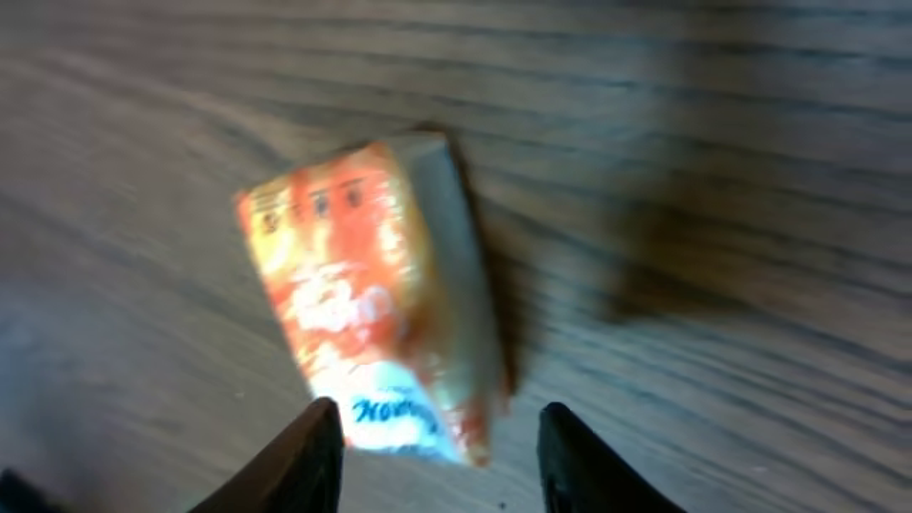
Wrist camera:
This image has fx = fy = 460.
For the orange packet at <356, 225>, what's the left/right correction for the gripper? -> Left by 0.019 meters
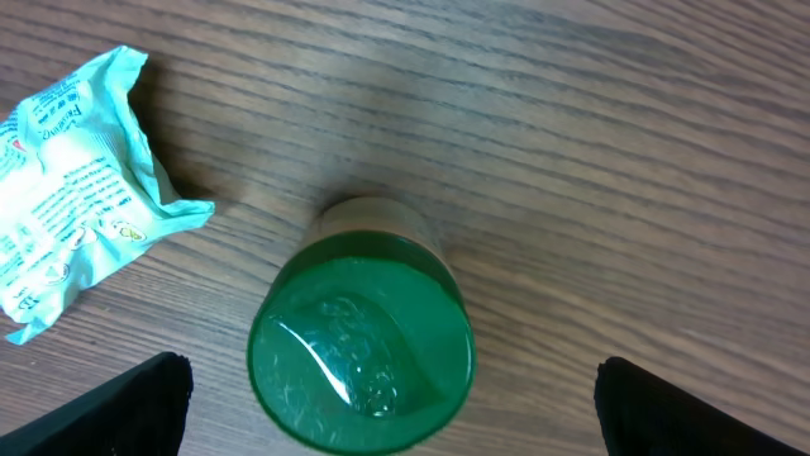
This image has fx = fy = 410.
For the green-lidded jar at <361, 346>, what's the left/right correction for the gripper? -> Left by 0.011 meters
